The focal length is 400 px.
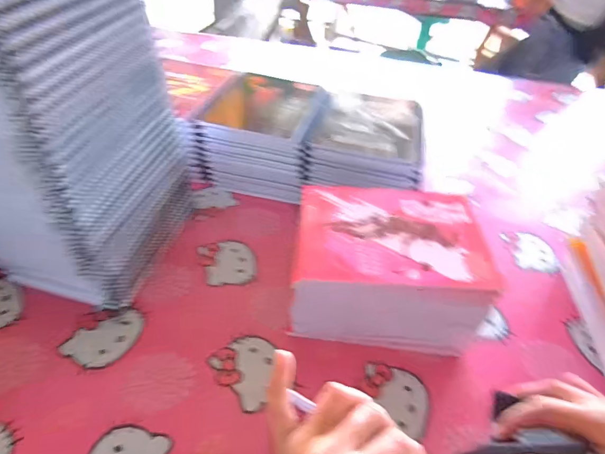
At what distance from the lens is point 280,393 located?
0.813 feet

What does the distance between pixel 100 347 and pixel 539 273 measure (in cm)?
56.0

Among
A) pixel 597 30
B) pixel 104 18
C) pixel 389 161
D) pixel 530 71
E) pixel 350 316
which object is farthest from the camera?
pixel 530 71

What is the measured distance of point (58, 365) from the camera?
412mm

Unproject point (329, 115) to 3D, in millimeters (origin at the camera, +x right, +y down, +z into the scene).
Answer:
(41, -170, 609)

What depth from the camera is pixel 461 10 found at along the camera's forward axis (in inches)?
75.27

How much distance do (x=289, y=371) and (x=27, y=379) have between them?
0.311 metres

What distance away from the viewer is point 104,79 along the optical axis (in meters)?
0.364

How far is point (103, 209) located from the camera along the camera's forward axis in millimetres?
394

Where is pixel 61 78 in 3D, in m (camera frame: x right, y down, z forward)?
(-0.187, -0.115, 0.310)

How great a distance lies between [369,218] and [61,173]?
30.3cm

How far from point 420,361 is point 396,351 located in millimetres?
29

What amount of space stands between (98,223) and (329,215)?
0.238m

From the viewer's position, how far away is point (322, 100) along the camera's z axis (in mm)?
643

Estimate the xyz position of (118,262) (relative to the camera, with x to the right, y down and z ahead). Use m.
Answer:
(-0.201, 0.039, 0.435)

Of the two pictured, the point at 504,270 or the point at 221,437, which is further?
the point at 504,270

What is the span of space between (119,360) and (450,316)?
0.350m

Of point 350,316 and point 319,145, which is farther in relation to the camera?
point 319,145

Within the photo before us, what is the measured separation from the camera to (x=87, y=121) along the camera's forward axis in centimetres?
34.9

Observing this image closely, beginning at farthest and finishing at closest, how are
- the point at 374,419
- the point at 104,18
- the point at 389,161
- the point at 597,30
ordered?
1. the point at 597,30
2. the point at 389,161
3. the point at 104,18
4. the point at 374,419

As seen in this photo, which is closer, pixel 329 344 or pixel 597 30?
pixel 329 344

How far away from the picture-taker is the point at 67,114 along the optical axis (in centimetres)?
32.4

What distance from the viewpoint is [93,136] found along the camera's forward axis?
361 millimetres
